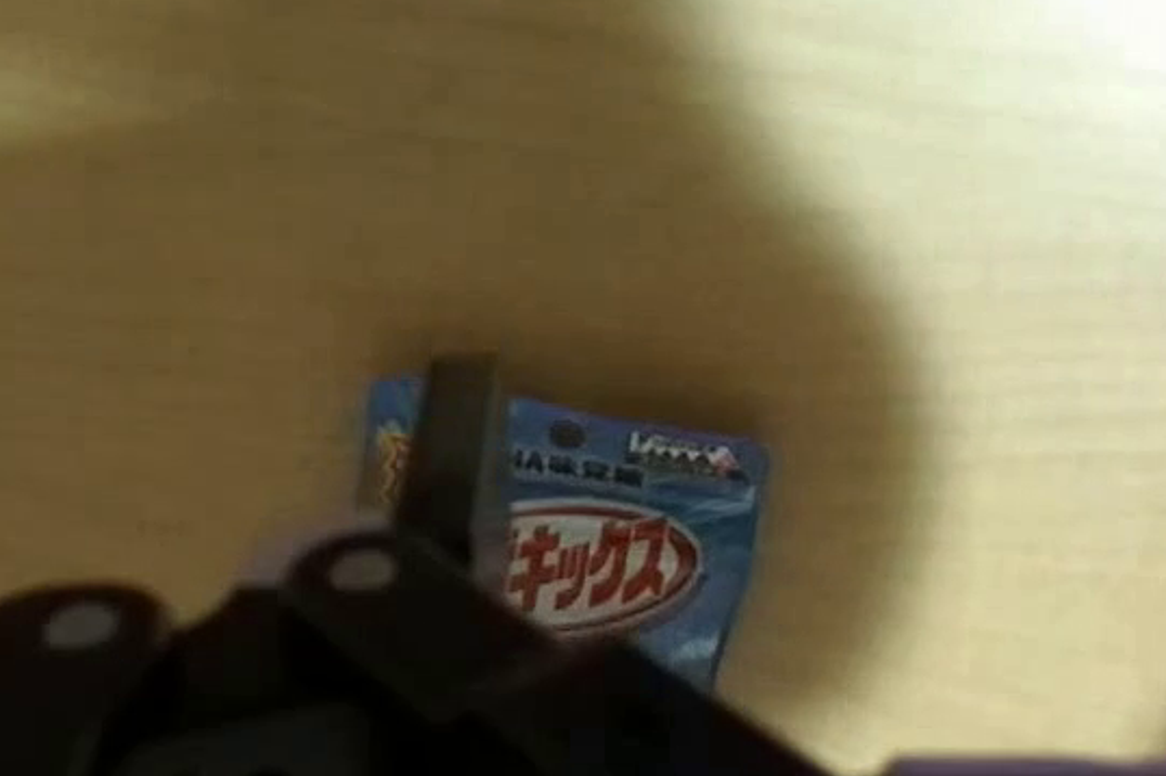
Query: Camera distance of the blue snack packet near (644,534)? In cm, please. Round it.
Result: 34 centimeters
